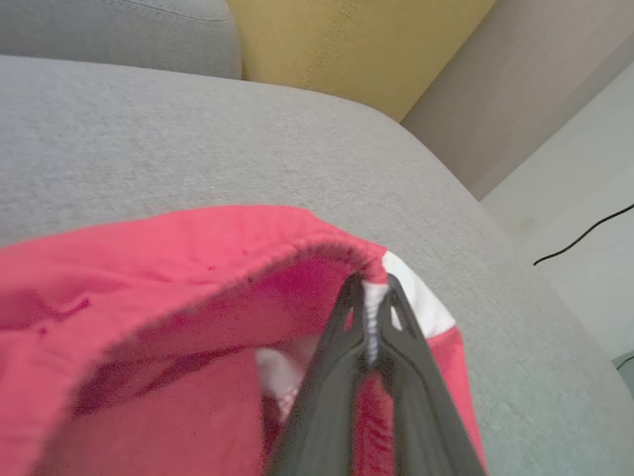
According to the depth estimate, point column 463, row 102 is 61.7 centimeters from the camera.
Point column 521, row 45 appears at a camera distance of 54.2 centimeters.
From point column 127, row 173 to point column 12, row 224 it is 5.2 centimeters.
